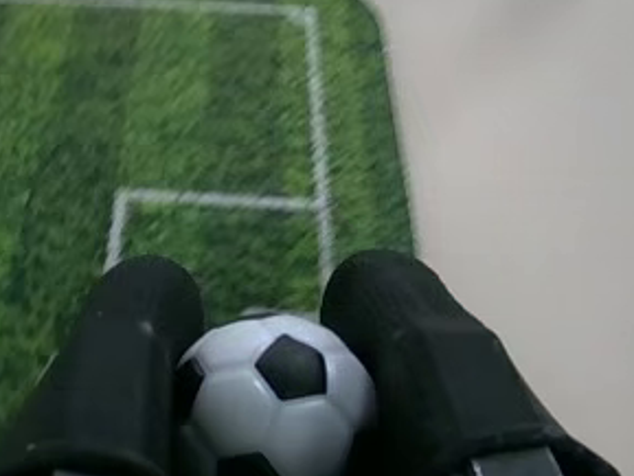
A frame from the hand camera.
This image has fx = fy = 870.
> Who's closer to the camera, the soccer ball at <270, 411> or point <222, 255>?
The soccer ball at <270, 411>.
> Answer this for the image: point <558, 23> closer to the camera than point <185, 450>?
No.
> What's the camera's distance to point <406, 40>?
17.2 cm.
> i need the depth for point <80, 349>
7.0 cm.
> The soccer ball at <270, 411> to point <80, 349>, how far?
1.8 cm.
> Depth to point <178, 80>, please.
15.5 cm.
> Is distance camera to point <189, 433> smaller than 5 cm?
No.
